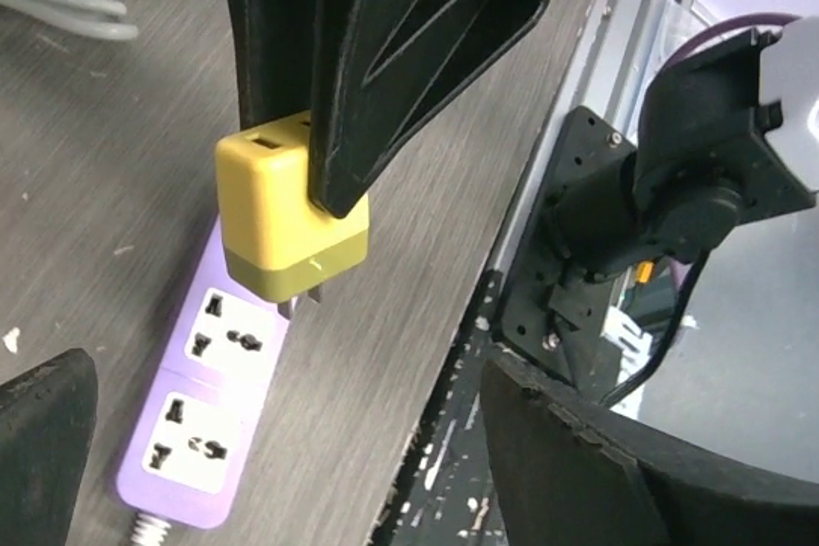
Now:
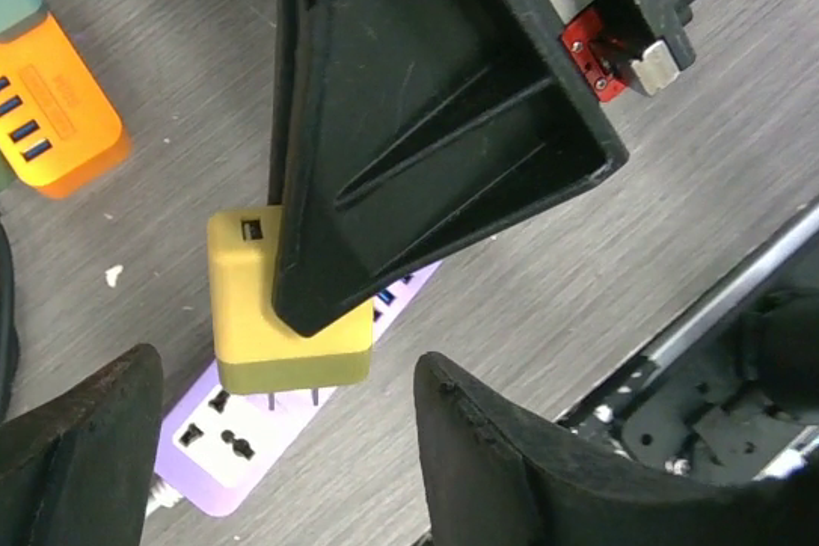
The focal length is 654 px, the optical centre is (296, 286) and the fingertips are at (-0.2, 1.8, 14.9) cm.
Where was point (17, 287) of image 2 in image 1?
out of view
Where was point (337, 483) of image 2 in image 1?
[302, 465]
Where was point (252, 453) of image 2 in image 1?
[224, 451]
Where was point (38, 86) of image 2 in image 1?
out of view
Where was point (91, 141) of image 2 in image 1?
out of view
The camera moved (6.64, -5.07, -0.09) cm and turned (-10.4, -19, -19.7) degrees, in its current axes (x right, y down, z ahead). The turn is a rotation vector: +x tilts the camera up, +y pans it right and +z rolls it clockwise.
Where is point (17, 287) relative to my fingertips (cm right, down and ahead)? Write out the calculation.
Same point in image 1: out of view, so can't triangulate
Depth by eye ≈ 29.7 cm
Right of the camera = (x - centre x) × depth / focal length = (17 - 296) × 29.7 / 654 = -12.7 cm
Down from the camera = (y - centre y) × depth / focal length = (287 - 286) × 29.7 / 654 = 0.0 cm
Offset = (right, down, depth) - fingertips = (-12.7, 0.0, 29.7) - (-0.2, 1.8, 14.9) = (-12.5, -1.8, 14.8) cm
Would closing now pinch that exact spot? no
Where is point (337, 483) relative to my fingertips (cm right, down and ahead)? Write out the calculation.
Same point in image 1: (302, 465)
Lens distortion: small
With the camera's turn undone = (302, 465) rotated by (10.4, 19, 19.7) degrees = (477, 378)
Shift in x = 477 - 337 = 140 px
Pixels from centre = 477 - 296 = 181 px
Depth = (focal length × move right - pixels from centre × move ahead) / shift = (654 × 6.64 - 181 × (-0.09)) / 140 = (4342.56 - (-16.29)) / 140 = 4358.85 / 140 = 31.1 cm
Right of the camera = (x - centre x) × depth / focal length = (337 - 296) × 31.1 / 654 = 1.9 cm
Down from the camera = (y - centre y) × depth / focal length = (483 - 286) × 31.1 / 654 = 9.4 cm
Offset = (right, down, depth) - fingertips = (1.9, 9.4, 31.1) - (-0.2, 1.8, 14.9) = (2.1, 7.6, 16.2) cm
Would closing now pinch that exact spot? no
